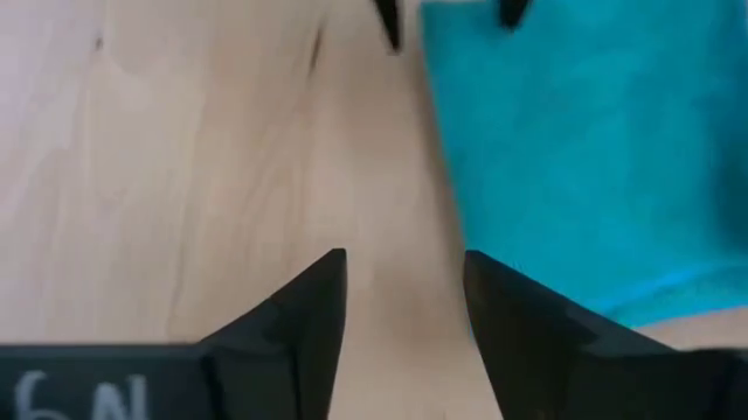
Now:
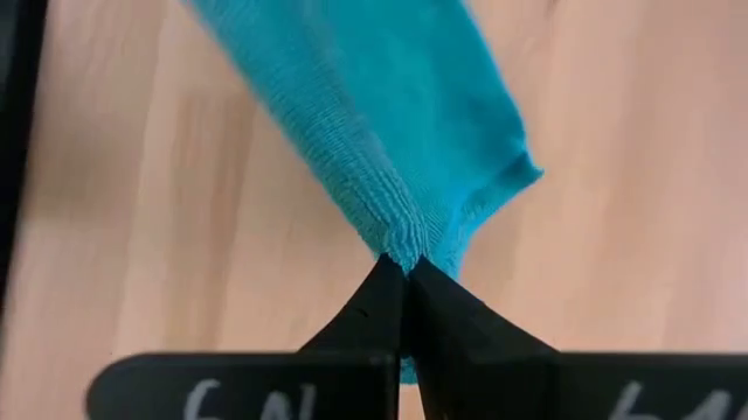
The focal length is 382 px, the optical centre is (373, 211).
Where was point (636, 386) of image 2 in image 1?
on the gripper
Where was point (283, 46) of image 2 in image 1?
out of view
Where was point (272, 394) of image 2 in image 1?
on the gripper
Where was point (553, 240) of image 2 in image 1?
hidden
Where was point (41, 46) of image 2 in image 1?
out of view
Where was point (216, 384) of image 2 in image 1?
on the gripper
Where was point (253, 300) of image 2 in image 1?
out of view
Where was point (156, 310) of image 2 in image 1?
out of view
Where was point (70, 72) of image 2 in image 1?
out of view
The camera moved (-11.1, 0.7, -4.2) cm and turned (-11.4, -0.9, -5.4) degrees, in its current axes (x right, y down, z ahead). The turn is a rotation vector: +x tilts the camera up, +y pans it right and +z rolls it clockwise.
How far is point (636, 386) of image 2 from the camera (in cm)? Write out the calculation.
In image 1: it moves with the camera, so can't triangulate
Depth by eye ≈ 3.5 cm
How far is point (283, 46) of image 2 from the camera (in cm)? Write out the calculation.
In image 1: out of view, so can't triangulate
Depth by eye ≈ 16.4 cm
